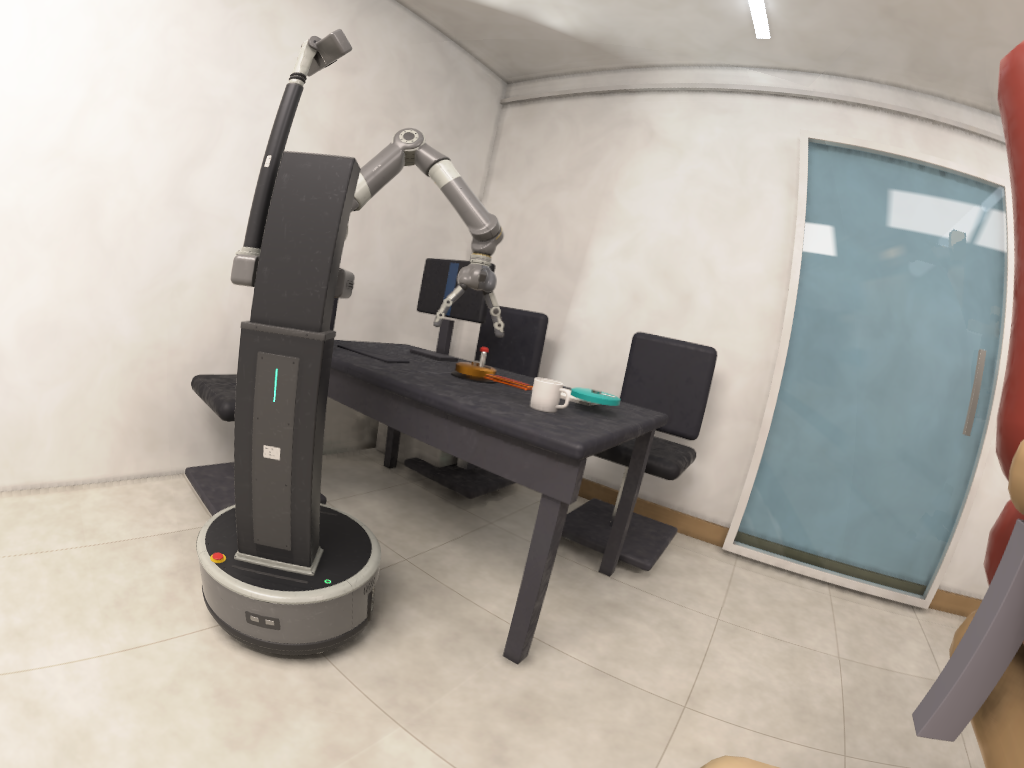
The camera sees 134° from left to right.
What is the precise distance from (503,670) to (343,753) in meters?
0.57

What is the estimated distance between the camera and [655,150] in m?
2.44

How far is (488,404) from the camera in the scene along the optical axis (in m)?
1.29

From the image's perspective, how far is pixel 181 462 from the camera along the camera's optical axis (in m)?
1.79

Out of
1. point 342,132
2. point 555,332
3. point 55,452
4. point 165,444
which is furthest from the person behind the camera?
point 555,332

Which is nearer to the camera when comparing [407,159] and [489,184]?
[407,159]

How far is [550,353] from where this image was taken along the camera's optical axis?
2906 millimetres

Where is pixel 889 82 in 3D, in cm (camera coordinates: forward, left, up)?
(148.3, -227.7, 181.9)

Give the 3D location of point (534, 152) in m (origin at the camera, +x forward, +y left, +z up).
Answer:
(2.936, -0.166, 1.710)

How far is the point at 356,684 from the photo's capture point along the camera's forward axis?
3.163ft

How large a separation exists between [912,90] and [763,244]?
1.58 m

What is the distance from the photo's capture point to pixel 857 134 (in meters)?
1.70

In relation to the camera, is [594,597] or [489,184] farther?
[489,184]

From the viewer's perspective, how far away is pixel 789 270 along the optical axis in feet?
6.70

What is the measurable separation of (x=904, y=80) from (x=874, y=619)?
3.02 meters

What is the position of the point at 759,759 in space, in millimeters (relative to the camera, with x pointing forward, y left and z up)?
(782, -707, -1072)

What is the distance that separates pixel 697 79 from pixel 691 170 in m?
0.71

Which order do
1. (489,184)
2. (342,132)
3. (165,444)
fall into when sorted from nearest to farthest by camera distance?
(165,444)
(342,132)
(489,184)

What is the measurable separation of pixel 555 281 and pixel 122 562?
9.253 ft

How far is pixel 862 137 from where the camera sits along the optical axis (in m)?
1.69

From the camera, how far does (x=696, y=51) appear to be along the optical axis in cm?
205.4

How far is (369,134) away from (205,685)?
8.958 feet

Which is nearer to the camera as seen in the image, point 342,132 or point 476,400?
point 476,400
